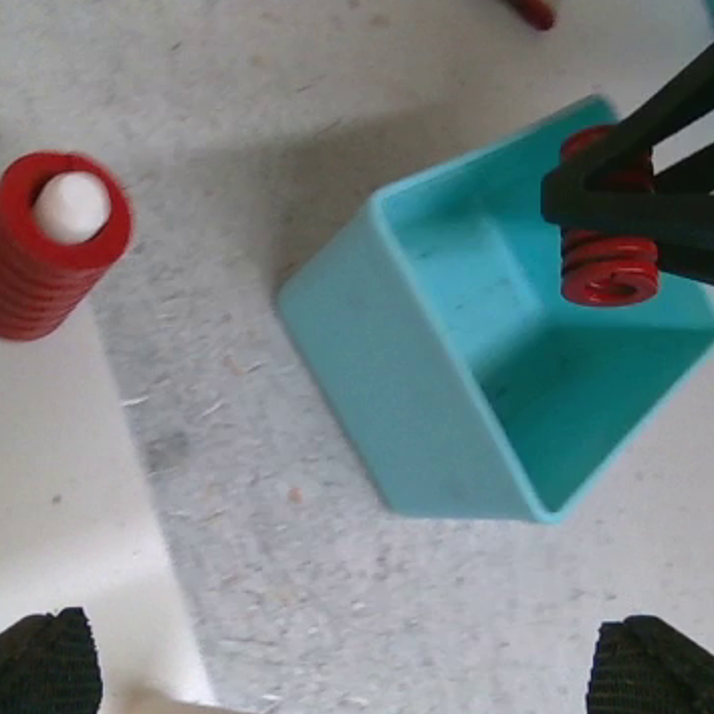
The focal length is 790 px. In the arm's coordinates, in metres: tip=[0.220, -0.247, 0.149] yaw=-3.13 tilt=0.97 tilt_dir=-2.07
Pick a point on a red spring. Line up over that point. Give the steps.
Red spring: pixel (19, 283)
Spot straight below the gripper: (46, 669)
Gap right in the picture ≈ -0.030 m
Gap up in the picture ≈ 0.081 m
Picture right, in the arm's axes = (cos(yaw), sin(yaw)) = (cos(-3.13), sin(-3.13)) = (-1.000, -0.012)
Picture up, in the arm's axes = (-sin(yaw), cos(yaw)) = (0.012, -1.000)
Move = gap right × picture right + gap up × picture up = -0.030 × (-1.000, -0.012) + 0.081 × (0.012, -1.000) = (0.031, -0.081) m
Goal = tip + move = (0.220, -0.247) + (0.031, -0.081) = (0.251, -0.328) m
Distance to move = √(0.031² + (-0.081)²) = 0.087 m
Lined up before moving (within 0.02 m)? 0.087 ≥ 0.02, so no
